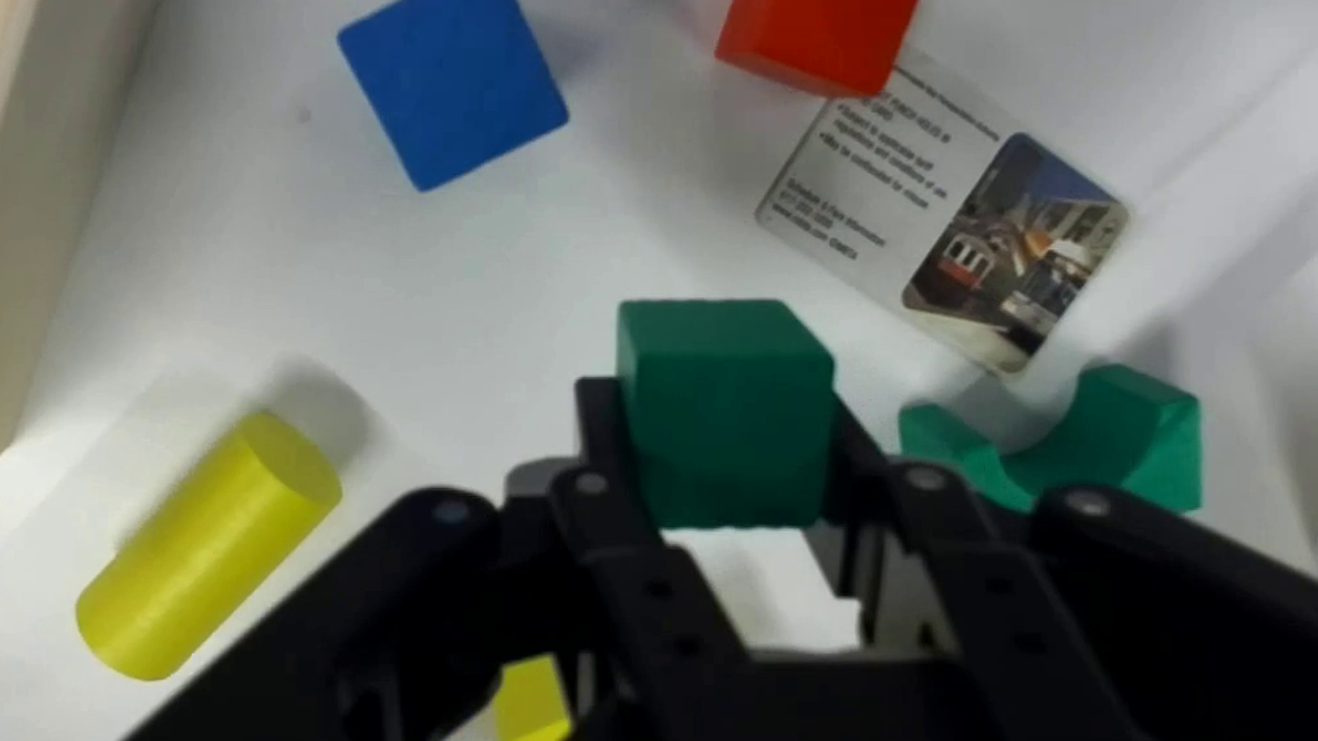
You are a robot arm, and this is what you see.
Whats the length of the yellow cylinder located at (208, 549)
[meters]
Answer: 0.066
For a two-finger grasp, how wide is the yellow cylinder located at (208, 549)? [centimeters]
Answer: 3.0
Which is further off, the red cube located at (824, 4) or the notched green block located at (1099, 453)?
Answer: notched green block
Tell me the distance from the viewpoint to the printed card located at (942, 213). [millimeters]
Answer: 234
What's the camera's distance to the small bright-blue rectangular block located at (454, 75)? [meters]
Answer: 0.161
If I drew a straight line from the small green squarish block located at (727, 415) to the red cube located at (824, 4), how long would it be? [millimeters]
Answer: 97
